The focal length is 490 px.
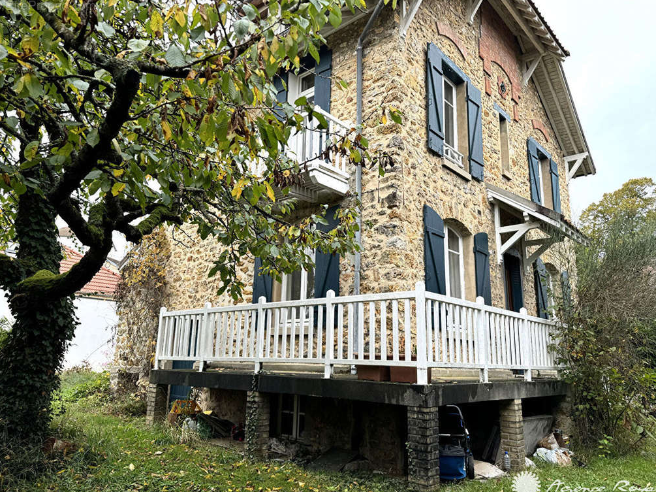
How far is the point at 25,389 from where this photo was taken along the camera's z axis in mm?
5538

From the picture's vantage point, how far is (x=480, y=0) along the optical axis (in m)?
9.82

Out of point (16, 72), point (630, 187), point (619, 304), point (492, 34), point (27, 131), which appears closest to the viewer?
point (16, 72)

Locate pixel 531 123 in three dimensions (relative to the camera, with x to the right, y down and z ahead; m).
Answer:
(5.14, -3.09, 12.49)

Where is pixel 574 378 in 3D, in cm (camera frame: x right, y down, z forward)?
(381, 205, 764)

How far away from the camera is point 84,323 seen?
1709 centimetres

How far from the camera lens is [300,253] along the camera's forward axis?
530 centimetres

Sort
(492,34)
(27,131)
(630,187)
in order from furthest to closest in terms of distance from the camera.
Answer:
1. (630,187)
2. (492,34)
3. (27,131)

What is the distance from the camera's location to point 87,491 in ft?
15.8

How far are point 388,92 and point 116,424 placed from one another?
7184mm

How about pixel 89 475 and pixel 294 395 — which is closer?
pixel 89 475

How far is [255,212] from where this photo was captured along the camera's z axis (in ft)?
17.9

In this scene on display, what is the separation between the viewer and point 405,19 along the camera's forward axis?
7761 mm

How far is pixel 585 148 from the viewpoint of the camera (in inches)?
581

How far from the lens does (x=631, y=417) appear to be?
24.3ft

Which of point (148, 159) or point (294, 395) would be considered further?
point (294, 395)

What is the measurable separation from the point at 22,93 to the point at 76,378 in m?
13.6

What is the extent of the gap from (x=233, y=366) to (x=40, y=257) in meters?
3.84

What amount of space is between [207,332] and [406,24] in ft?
19.0

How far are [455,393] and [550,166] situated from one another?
9840 millimetres

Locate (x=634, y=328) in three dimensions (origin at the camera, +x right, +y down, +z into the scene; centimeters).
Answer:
(473, 127, 762)

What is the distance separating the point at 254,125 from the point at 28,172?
11.3ft

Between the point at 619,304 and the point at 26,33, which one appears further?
the point at 619,304
